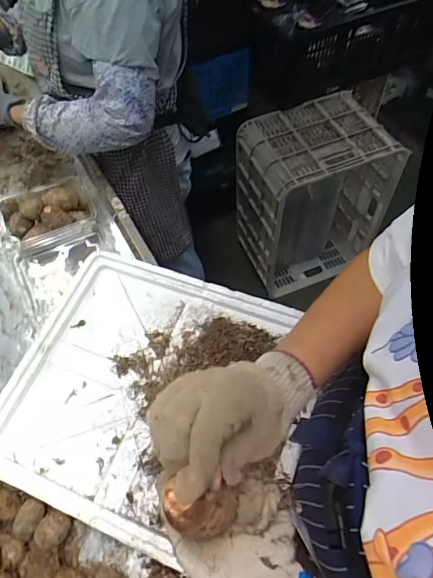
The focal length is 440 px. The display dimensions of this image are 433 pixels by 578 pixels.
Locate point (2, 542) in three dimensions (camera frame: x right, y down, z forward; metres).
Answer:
(-0.278, 0.329, 0.566)

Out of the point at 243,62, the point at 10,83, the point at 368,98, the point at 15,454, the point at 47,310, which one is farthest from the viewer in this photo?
the point at 368,98

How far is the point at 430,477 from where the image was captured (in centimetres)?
27.8

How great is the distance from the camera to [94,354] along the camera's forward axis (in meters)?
0.700

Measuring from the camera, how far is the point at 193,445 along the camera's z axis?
0.310m

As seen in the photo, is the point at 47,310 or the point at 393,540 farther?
the point at 47,310

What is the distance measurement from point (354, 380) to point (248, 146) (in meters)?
1.067

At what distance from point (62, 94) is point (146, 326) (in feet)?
1.555

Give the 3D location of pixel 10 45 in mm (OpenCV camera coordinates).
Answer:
(-427, -505, 904)

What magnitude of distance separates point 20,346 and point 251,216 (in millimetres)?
1049

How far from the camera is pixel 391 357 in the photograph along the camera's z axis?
338 millimetres

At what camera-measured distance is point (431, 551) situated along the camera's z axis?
24.4 cm

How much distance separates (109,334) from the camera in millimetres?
716

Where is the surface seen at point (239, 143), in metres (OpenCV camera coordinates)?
(0.076, -0.474, 1.419)

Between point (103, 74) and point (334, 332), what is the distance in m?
0.592

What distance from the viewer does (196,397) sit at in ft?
1.060

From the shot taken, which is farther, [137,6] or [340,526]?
[137,6]

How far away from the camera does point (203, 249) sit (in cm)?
174.0

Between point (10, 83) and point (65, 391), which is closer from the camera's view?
point (65, 391)

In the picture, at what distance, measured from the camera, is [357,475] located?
1.218 ft

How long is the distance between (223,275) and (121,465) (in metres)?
1.136

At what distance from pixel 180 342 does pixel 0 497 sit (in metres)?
0.326

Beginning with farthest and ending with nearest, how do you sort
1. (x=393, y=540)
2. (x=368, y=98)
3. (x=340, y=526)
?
(x=368, y=98) → (x=340, y=526) → (x=393, y=540)
